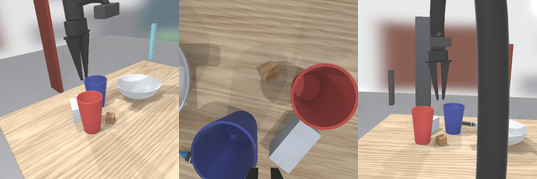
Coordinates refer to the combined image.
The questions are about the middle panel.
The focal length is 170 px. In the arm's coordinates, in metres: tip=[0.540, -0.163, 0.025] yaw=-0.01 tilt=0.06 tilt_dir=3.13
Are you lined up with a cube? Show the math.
Cube: at (271, 72)
Where the gripper would land: (269, 129)
Error right in the image ≈ 0.004 m
Error up in the image ≈ 0.091 m
Image right, in the arm's axes = (cos(yaw), sin(yaw)) = (cos(-0.01), sin(-0.01)) = (1.000, -0.010)
Image up, in the arm's axes = (-sin(yaw), cos(yaw)) = (0.010, 1.000)
Move = error right × image right + error up × image up = 0.004 × (1.000, -0.010) + 0.091 × (0.010, 1.000) = (0.005, 0.091) m
Goal = tip + move = (0.540, -0.163) + (0.005, 0.091) = (0.545, -0.072) m
Length of the move = √(0.005² + 0.091²) = 0.091 m
Lined up (within 0.02 m)? 0.091 ≥ 0.02, so no
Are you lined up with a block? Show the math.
Block: at (292, 144)
Where the gripper would land: (269, 129)
Error right in the image ≈ 0.033 m
Error up in the image ≈ -0.003 m
Image right, in the arm's axes = (cos(yaw), sin(yaw)) = (cos(-0.01), sin(-0.01)) = (1.000, -0.010)
Image up, in the arm's axes = (-sin(yaw), cos(yaw)) = (0.010, 1.000)
Move = error right × image right + error up × image up = 0.033 × (1.000, -0.010) + (-0.003) × (0.010, 1.000) = (0.033, -0.003) m
Goal = tip + move = (0.540, -0.163) + (0.033, -0.003) = (0.573, -0.166) m
Length of the move = √(0.033² + (-0.003)²) = 0.033 m
Lined up (within 0.02 m)? 0.033 ≥ 0.02, so no
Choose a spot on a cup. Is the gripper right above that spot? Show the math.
Cup: at (226, 148)
Where the gripper would land: (269, 129)
Error right in the image ≈ -0.060 m
Error up in the image ≈ -0.018 m
Image right, in the arm's axes = (cos(yaw), sin(yaw)) = (cos(-0.01), sin(-0.01)) = (1.000, -0.010)
Image up, in the arm's axes = (-sin(yaw), cos(yaw)) = (0.010, 1.000)
Move = error right × image right + error up × image up = -0.060 × (1.000, -0.010) + (-0.018) × (0.010, 1.000) = (-0.060, -0.017) m
Goal = tip + move = (0.540, -0.163) + (-0.060, -0.017) = (0.480, -0.180) m
Length of the move = √((-0.060)² + (-0.017)²) = 0.062 m
Lined up (within 0.02 m)? 0.062 ≥ 0.02, so no
